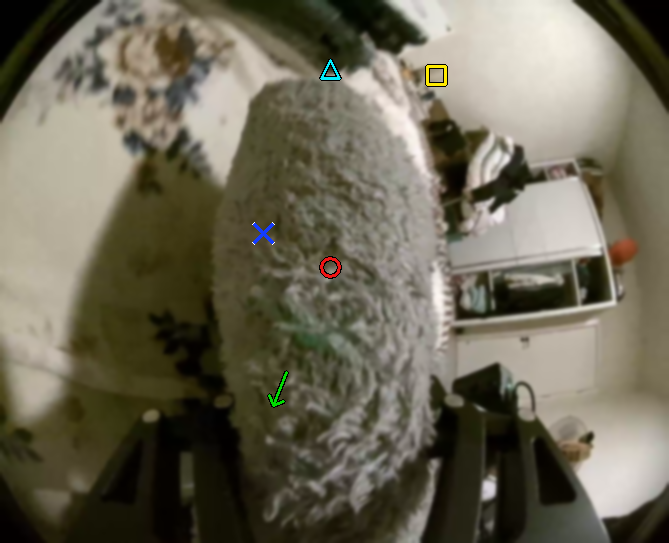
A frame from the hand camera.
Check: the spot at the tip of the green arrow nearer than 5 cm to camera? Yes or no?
No.
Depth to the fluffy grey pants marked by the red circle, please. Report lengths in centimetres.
Around 7.4 cm.
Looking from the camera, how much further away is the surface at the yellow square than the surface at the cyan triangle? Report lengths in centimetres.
110.2 cm more distance.
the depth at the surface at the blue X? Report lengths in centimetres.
It's roughly 7.7 cm from the lens.
